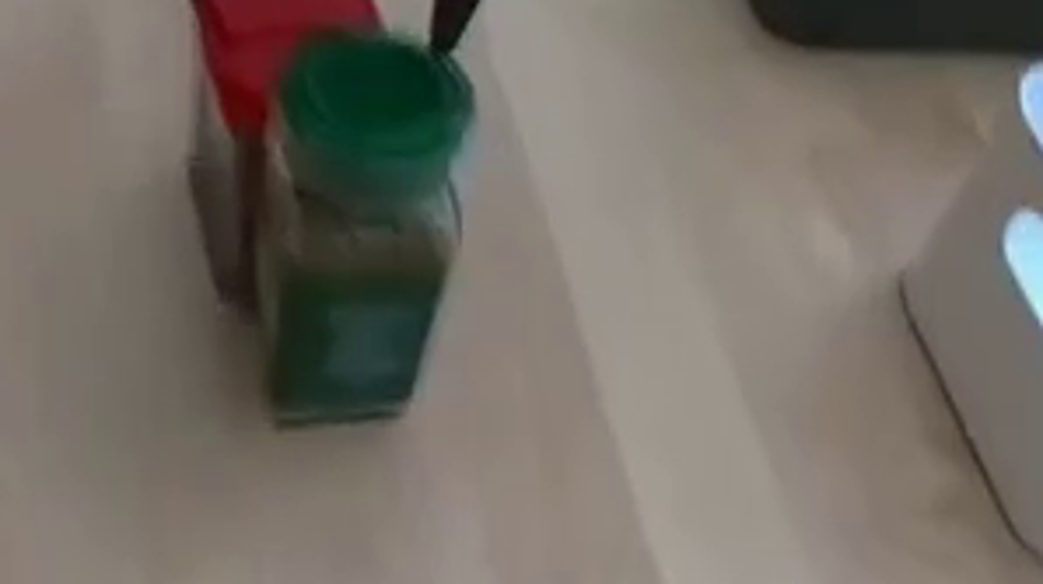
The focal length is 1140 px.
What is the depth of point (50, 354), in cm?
32.4
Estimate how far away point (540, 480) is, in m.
0.33
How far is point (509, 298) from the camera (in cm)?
36.1
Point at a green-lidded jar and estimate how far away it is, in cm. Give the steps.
Location: (379, 99)
Opposite edges: (263, 217), (457, 244)
Span in pixels = √((457 − 263)² + (244 − 217)²) = 196 px
Actual span ≈ 4.6 cm
Depth = focal length × actual span / span in pixels = 1140 × 4.6 / 196 = 26.8 cm
